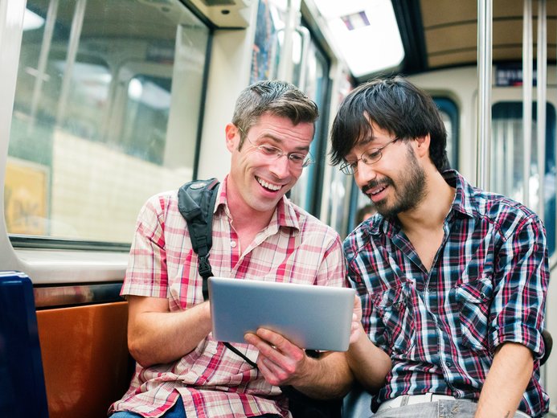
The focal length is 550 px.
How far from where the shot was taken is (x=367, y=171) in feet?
5.84

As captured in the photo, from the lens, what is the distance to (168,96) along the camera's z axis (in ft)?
8.41

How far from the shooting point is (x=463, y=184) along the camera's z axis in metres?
1.80

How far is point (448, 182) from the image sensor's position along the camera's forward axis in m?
1.92

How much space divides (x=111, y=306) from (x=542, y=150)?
254 centimetres

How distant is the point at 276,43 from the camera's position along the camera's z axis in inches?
122

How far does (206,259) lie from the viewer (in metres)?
1.65

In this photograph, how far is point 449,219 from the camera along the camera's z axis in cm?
172

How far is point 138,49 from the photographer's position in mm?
2275

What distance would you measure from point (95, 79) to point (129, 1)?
40cm

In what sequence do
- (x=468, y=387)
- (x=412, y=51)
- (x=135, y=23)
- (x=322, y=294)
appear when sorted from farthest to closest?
(x=412, y=51) > (x=135, y=23) > (x=468, y=387) > (x=322, y=294)

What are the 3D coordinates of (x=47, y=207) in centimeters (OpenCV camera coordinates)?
(-75, 0, 179)

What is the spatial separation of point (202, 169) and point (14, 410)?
169 centimetres

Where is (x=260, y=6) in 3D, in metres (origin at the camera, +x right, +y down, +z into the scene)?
(-0.09, -1.04, 2.81)

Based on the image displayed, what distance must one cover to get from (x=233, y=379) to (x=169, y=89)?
1.47 m

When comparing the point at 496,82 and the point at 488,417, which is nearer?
the point at 488,417

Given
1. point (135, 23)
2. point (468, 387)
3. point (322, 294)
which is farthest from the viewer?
point (135, 23)

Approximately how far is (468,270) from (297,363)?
61 cm

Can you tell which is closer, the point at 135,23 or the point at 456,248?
the point at 456,248

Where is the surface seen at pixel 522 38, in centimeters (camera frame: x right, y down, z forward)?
(195, -136, 435)

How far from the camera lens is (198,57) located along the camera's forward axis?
2749mm

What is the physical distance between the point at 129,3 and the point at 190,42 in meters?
0.51

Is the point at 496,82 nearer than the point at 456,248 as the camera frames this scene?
No
